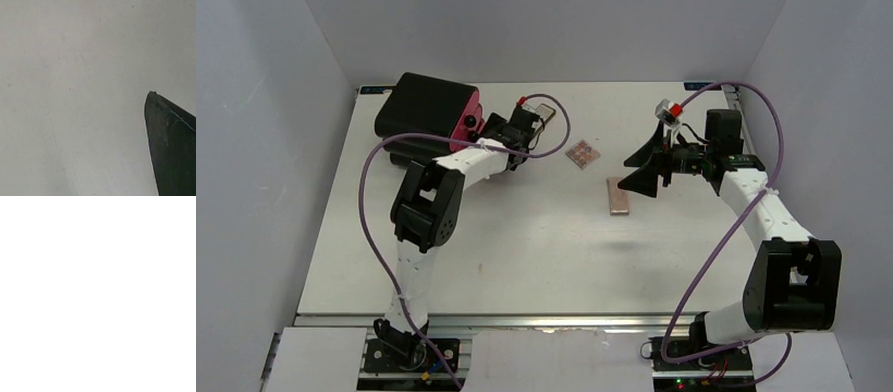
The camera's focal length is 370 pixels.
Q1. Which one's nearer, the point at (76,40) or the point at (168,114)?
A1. the point at (168,114)

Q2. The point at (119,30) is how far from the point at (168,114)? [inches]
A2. around 10.6 inches

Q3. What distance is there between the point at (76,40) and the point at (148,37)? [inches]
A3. around 3.1 inches

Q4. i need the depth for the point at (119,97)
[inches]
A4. around 14.1 inches

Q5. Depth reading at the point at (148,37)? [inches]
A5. around 14.6 inches

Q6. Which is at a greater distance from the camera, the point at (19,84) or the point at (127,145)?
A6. the point at (19,84)

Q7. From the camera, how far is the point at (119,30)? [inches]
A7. around 15.1 inches

